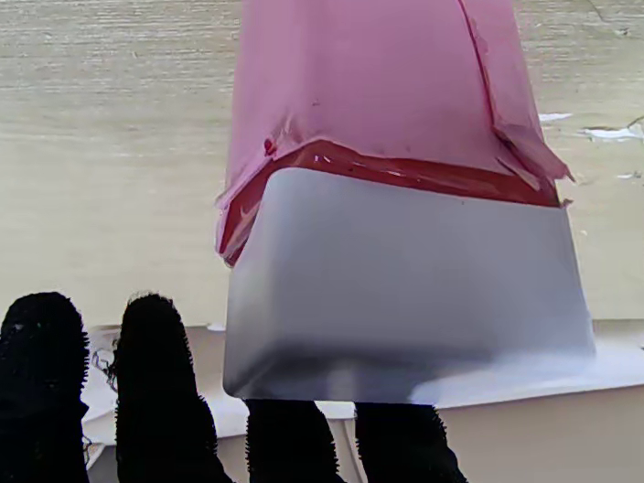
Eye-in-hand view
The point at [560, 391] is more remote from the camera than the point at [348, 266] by 45cm.
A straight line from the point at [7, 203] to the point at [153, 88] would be 16cm long.
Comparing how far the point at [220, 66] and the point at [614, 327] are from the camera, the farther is the point at [614, 327].
